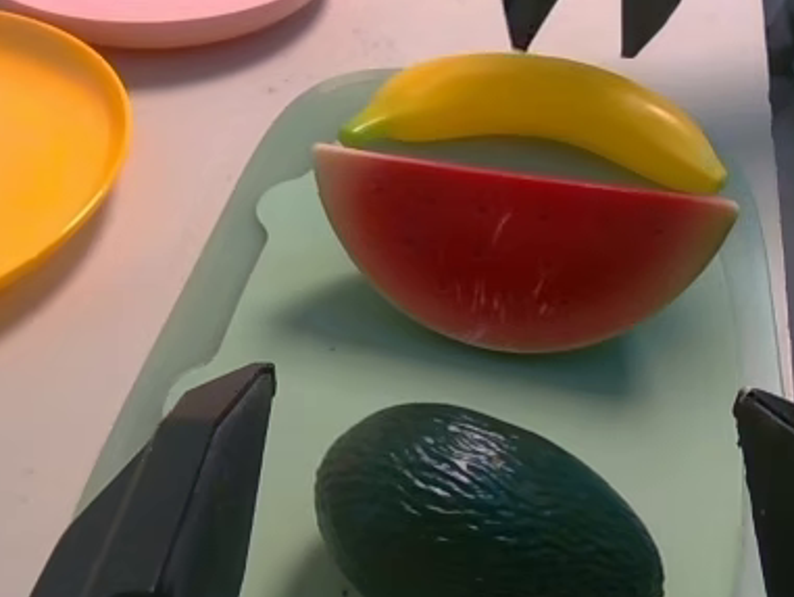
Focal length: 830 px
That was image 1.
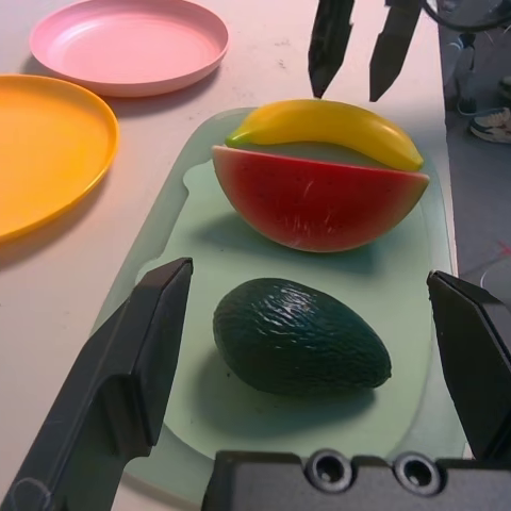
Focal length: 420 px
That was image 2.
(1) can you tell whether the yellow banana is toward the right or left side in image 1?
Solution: Right
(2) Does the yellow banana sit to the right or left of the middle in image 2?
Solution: Right
